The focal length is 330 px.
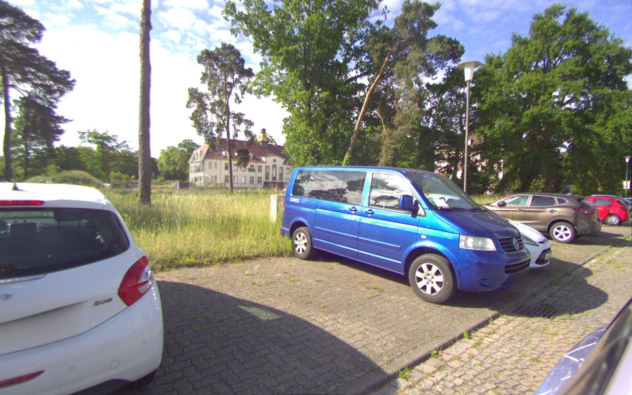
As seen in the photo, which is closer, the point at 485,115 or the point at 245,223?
the point at 245,223

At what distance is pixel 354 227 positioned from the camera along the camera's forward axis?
576cm

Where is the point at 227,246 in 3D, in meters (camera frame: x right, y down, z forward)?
(-1.74, 1.05, 6.76)

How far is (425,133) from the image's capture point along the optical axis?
1748 inches

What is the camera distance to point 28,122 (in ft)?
117

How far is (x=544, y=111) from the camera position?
42.4 meters

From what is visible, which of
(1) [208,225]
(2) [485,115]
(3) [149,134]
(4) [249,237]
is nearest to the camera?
(4) [249,237]

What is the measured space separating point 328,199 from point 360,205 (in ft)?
2.77

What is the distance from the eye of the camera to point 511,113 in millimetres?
41472

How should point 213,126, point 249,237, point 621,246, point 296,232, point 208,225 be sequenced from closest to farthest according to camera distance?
point 296,232, point 249,237, point 208,225, point 621,246, point 213,126

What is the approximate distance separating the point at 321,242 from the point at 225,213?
3.42 metres

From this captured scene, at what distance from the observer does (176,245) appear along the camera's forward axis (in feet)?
21.1

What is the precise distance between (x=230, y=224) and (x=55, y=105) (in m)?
40.7

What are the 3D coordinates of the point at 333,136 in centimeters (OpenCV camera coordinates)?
(247, -628, 3695)

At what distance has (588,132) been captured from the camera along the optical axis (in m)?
40.1

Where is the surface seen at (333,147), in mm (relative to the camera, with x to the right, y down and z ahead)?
(2610, -5381, 39511)

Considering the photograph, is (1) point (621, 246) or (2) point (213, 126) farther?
(2) point (213, 126)

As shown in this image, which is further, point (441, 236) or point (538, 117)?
point (538, 117)

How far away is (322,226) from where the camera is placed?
6341 millimetres

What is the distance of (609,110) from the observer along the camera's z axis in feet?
148

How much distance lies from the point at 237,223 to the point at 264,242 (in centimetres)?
143

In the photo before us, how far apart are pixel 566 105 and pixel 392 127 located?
2304 centimetres

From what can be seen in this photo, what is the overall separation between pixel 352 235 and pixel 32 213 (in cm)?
446
